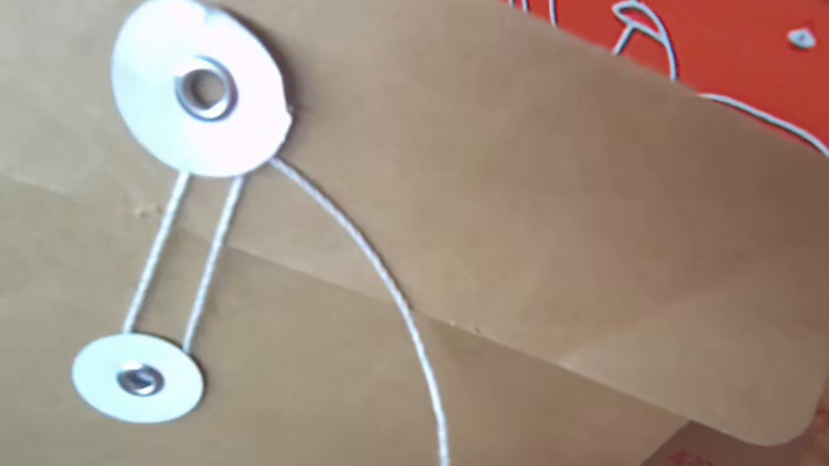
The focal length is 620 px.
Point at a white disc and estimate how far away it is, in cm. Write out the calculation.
Pixel: (134, 374)
Endpoints: (72, 378), (203, 378)
Apparent span = 203 - 72 = 131 px
Actual span ~ 2.4 cm
Distance = focal length * actual span / apparent span = 620 * 2.4 / 131 = 11.4 cm
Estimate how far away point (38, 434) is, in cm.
12.6
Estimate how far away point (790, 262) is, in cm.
10.3
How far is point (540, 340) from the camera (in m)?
0.108
